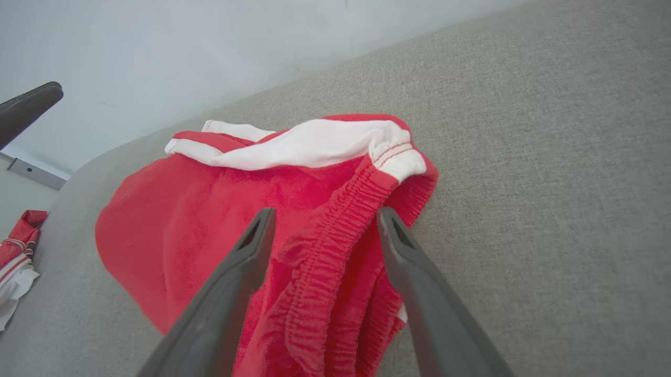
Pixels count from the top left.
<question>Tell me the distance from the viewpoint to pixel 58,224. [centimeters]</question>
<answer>35.4 cm</answer>
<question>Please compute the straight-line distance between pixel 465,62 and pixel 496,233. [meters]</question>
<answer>0.137 m</answer>
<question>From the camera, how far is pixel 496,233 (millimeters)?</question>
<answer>122 mm</answer>
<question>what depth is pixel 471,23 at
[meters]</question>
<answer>0.225 m</answer>
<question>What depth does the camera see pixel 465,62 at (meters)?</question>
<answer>0.192 m</answer>
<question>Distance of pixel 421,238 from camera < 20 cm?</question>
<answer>yes</answer>
